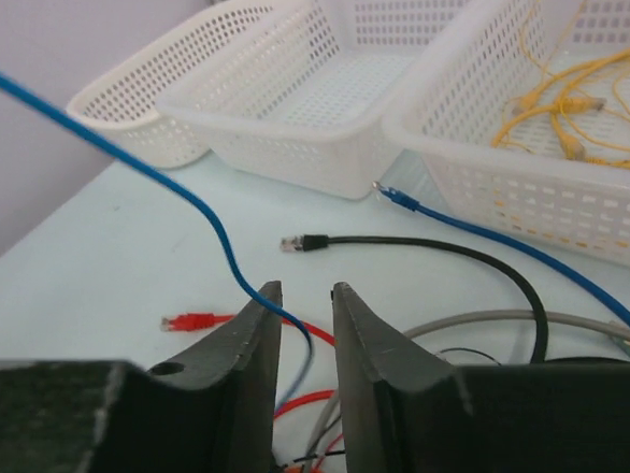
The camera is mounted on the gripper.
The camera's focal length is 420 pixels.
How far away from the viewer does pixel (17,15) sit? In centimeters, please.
51.7
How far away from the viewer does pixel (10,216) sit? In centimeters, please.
55.1
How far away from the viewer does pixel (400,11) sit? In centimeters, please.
53.3
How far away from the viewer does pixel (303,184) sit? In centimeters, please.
41.8
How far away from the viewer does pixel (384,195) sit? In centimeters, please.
35.9
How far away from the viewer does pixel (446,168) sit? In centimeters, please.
28.1
